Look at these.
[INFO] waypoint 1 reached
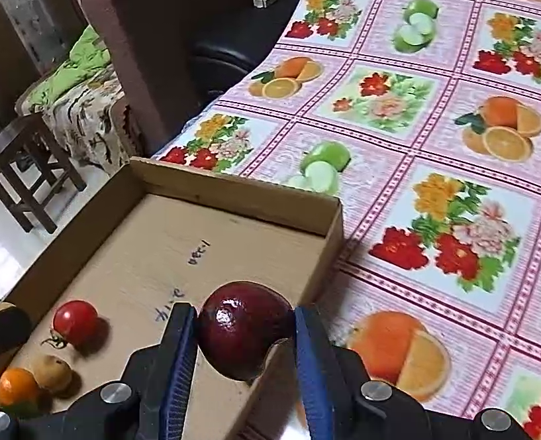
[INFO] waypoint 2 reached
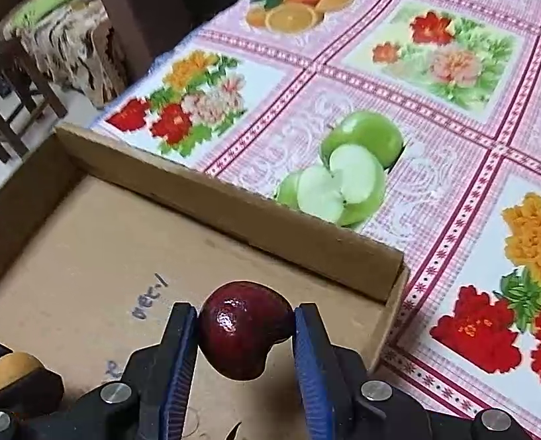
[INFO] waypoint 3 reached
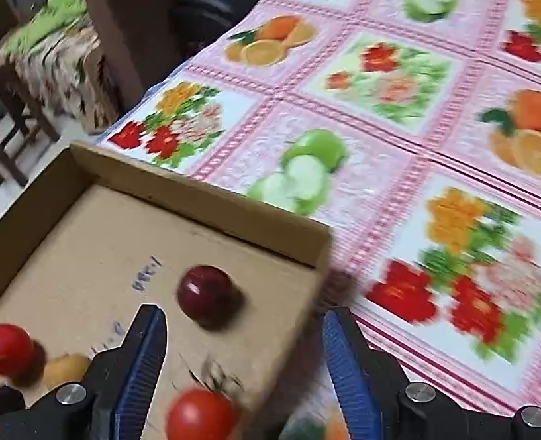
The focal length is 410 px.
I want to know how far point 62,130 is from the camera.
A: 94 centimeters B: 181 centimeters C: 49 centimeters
B
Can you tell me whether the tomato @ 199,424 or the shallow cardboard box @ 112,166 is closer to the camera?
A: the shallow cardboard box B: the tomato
B
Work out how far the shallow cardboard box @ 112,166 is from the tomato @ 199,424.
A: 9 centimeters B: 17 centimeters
B
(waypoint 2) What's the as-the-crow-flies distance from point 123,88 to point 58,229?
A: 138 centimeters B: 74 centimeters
A
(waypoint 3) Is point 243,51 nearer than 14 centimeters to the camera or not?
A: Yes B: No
B
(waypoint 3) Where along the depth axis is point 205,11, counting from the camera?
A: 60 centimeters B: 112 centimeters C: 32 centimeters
B
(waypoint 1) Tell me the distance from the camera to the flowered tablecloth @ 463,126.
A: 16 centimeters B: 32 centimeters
B
